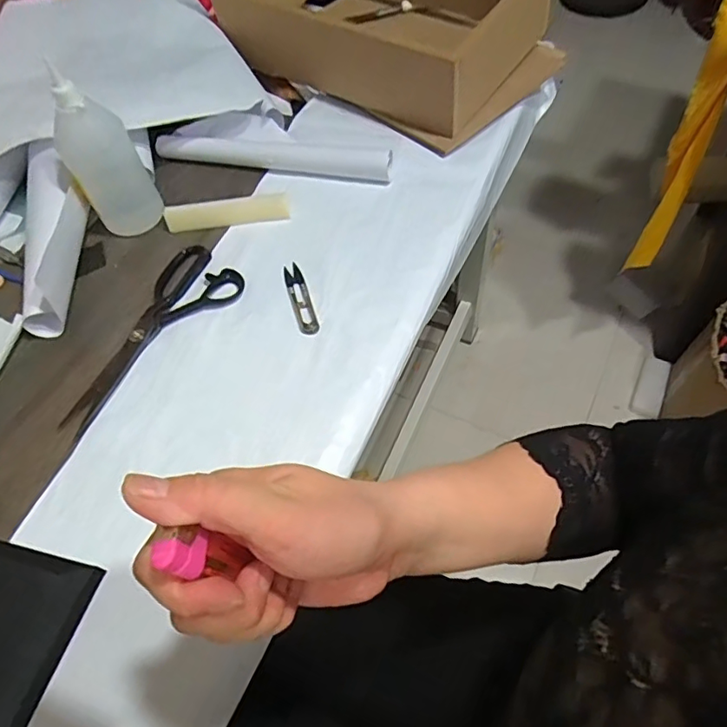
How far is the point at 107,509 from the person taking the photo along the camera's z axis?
47.3 centimetres

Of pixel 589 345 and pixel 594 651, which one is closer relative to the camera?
pixel 594 651

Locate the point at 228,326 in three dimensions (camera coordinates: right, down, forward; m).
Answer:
(-0.143, -0.039, 0.572)

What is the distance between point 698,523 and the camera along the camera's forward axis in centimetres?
28.1

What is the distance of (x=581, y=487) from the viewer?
1.139 feet

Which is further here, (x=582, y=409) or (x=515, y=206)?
(x=515, y=206)

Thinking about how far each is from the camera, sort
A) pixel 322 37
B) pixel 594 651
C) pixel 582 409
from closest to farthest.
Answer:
pixel 594 651
pixel 322 37
pixel 582 409

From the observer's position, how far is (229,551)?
23.1 cm

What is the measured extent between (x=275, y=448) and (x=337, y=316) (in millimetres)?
158

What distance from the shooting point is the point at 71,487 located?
47.6 centimetres

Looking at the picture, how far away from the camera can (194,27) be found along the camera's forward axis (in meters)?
0.774

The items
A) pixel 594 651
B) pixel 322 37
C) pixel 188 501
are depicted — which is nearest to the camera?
pixel 188 501

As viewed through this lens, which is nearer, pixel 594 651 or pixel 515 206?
pixel 594 651

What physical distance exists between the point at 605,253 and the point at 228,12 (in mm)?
1227

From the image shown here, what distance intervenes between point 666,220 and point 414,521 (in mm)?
975

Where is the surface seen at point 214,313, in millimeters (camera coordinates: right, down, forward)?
(-160, -54, 580)

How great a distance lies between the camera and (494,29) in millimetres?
798

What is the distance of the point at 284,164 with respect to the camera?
0.705 m

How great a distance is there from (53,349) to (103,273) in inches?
4.10

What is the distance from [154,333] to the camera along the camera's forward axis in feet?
1.856

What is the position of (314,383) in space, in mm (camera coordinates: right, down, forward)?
(-49, 19, 536)

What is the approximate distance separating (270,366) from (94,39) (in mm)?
523

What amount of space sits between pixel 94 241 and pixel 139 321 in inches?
6.77
